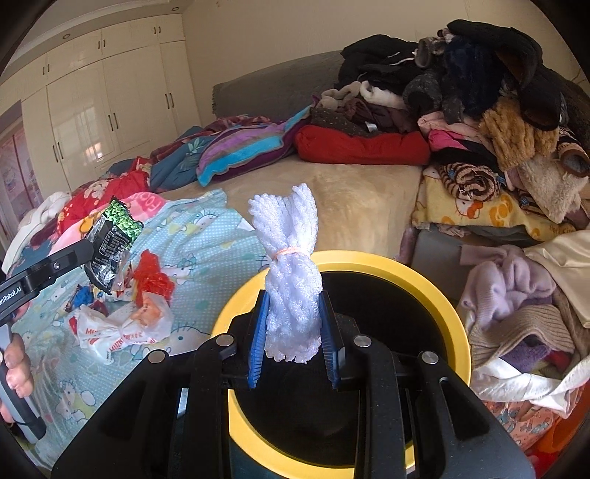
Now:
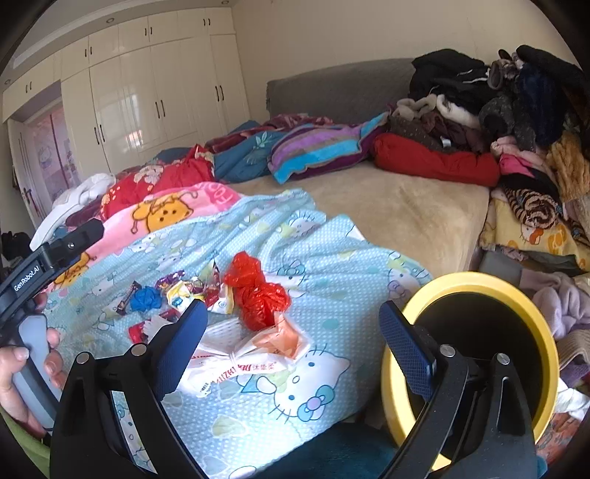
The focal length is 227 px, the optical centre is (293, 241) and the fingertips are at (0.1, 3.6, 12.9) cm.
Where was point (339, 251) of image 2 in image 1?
[225, 241]
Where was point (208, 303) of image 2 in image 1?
[119, 293]
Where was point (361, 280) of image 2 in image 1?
[235, 266]
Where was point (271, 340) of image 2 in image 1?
[141, 314]
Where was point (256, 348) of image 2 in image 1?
[132, 321]
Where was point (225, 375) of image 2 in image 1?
[117, 344]
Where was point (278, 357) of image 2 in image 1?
[143, 327]
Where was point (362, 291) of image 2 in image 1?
[233, 276]
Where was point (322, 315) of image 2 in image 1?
[197, 297]
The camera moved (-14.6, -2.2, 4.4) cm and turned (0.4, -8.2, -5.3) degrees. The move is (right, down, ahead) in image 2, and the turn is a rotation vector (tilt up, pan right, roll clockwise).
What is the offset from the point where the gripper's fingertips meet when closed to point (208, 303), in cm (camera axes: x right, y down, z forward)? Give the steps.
Match in image 1: (119, 293)
Lens distortion: too large to triangulate
Depth ≈ 29.3 cm
Right of the camera ≈ -11.9 cm
Down from the camera ≈ 8.6 cm
Offset = (right, down, depth) − fingertips = (-11.9, 8.6, 29.3) − (0.1, 3.6, 12.9) = (-12.0, 5.0, 16.4) cm
Between the fingers? no
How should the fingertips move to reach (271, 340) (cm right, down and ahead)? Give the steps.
Match in image 1: (141, 314)
Lens distortion: too large to triangulate
Depth ≈ 21.0 cm
Right of the camera ≈ -2.2 cm
Down from the camera ≈ 9.9 cm
Offset = (right, down, depth) − fingertips = (-2.2, 9.9, 21.0) − (0.1, 3.6, 12.9) = (-2.3, 6.3, 8.1) cm
Between the fingers? no
